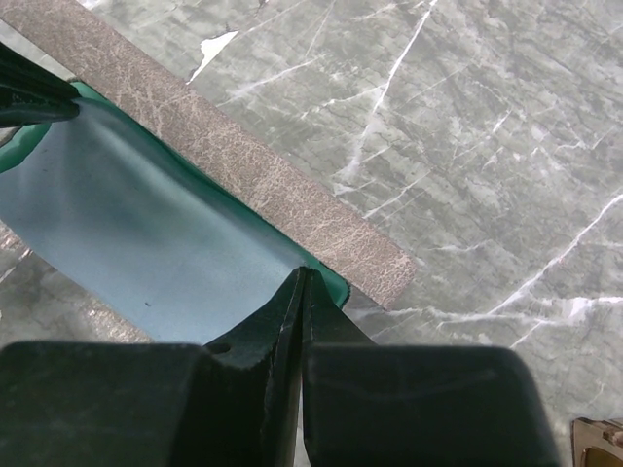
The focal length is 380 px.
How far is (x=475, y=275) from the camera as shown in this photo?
197mm

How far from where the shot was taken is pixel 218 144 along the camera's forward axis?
10.4 cm

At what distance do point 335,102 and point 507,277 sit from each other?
12.8cm

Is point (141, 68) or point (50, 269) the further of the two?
point (50, 269)

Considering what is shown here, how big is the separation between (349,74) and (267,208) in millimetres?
128

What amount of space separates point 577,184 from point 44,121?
256mm

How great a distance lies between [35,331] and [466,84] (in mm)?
246

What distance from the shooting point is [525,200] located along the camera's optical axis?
205mm

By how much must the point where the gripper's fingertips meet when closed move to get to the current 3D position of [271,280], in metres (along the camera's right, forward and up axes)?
(-0.015, 0.018, -0.003)

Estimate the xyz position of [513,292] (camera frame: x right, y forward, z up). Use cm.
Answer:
(10.1, 19.8, -3.2)

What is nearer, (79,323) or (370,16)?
(79,323)

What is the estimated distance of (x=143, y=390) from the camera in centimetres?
3.1

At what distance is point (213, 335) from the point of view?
169mm

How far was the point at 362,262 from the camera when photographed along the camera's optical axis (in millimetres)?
105

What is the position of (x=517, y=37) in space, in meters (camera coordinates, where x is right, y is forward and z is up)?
(0.113, 0.215, 0.110)

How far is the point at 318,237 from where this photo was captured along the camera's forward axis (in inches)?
4.11

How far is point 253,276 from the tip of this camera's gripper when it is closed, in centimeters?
3.0

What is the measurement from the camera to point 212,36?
0.195 metres

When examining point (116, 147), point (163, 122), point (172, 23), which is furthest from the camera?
point (172, 23)

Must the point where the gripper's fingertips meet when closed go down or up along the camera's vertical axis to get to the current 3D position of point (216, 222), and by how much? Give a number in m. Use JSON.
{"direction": "up", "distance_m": 0.023}

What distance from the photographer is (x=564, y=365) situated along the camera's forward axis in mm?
197

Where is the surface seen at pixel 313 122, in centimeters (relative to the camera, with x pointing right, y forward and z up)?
(-0.2, 19.6, 5.6)

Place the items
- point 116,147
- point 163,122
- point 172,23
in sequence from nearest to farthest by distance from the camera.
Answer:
1. point 163,122
2. point 116,147
3. point 172,23

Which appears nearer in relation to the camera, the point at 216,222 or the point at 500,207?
the point at 216,222

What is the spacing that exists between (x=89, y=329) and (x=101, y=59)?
12.3 cm

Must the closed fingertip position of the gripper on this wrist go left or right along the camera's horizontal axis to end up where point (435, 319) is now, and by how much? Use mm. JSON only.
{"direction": "right", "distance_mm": 64}

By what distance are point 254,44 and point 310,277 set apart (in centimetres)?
13.4
